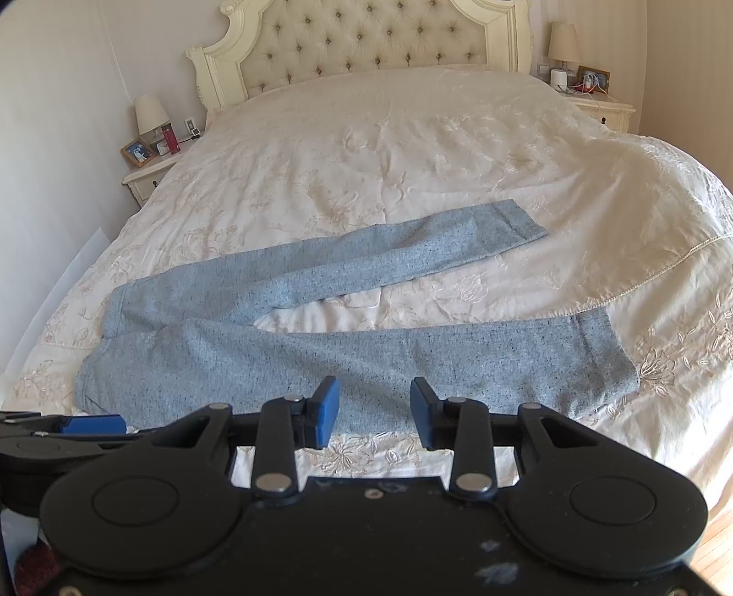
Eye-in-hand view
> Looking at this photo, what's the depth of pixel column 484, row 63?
1512 mm
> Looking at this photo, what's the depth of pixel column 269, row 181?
883 mm
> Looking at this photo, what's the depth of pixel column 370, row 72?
1507 mm
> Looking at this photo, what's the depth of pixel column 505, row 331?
428 mm
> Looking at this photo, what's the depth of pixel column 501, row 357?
406 mm
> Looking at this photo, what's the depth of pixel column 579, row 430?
69 mm
